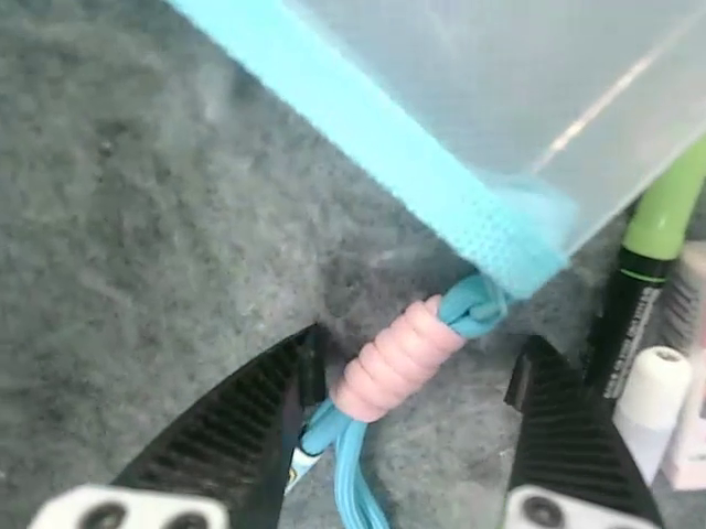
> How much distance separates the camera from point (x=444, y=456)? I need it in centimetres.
13.5 centimetres.
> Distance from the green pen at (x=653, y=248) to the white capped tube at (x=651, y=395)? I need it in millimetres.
About 33 millimetres, straight-line.
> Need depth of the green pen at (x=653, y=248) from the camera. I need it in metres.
The camera is 0.103 metres from the green pen at (x=653, y=248).
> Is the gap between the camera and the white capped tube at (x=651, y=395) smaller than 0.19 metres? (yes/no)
yes
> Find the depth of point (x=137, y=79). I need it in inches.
3.8 inches.
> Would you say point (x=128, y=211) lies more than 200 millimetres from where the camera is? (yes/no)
no
